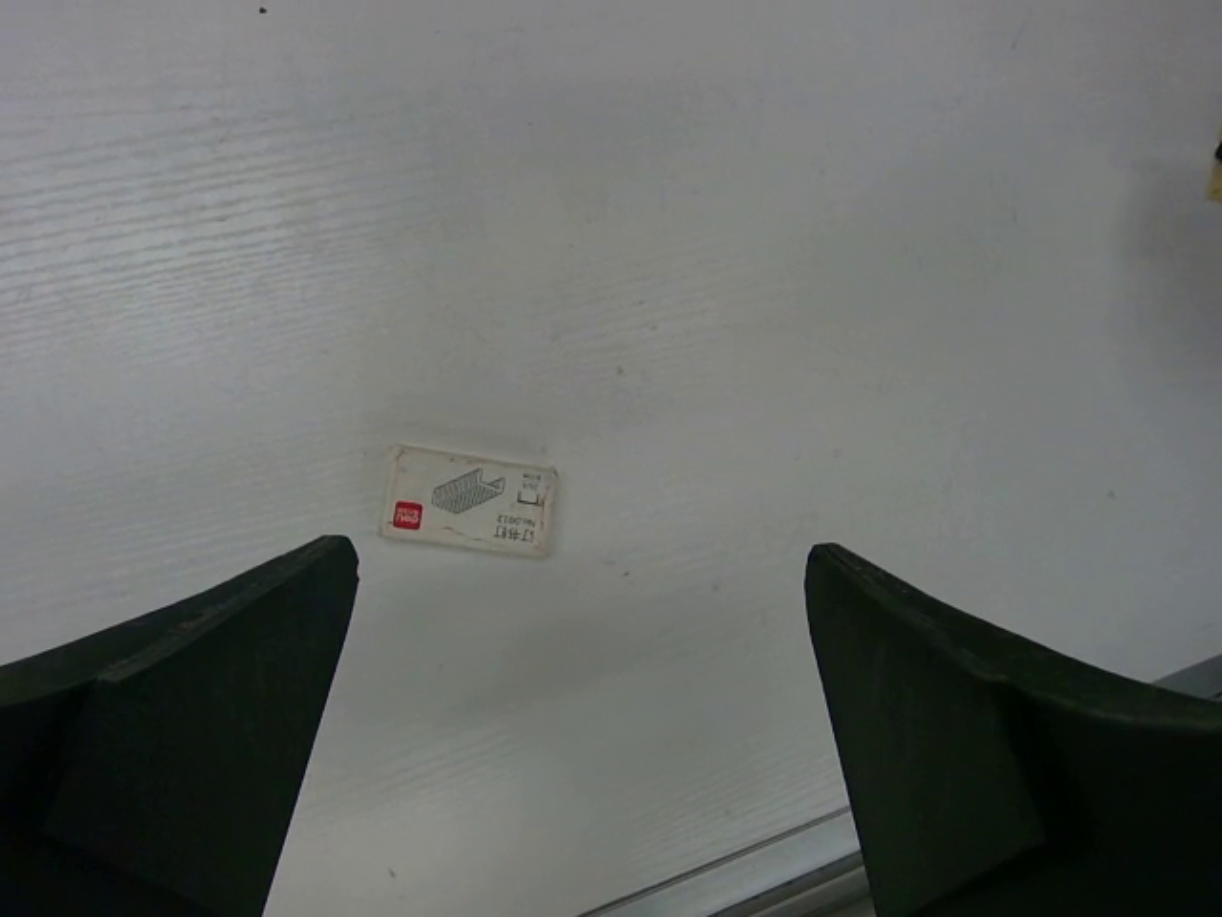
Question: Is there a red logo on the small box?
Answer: Yes, the small box has a red logo on it.

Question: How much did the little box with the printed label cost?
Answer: Can't tell from the photo.

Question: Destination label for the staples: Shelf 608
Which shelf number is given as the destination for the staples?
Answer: The staples should go to shelf 608.

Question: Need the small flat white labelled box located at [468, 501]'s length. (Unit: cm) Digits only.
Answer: 5.2

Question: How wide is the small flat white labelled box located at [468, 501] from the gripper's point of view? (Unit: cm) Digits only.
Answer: 2.9

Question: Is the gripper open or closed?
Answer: The gripper is open.

